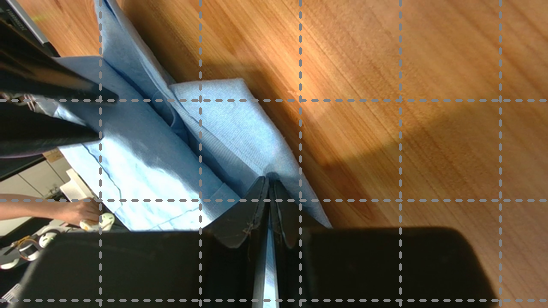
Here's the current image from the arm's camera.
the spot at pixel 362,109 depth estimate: 0.09 m
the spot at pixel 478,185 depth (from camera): 0.08 m
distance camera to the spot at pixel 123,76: 0.18 m
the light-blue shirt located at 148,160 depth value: 0.17 m
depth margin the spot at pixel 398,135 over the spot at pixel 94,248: 0.05 m
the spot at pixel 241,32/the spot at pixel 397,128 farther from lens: The spot at pixel 241,32
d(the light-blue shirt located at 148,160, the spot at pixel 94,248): 0.14 m
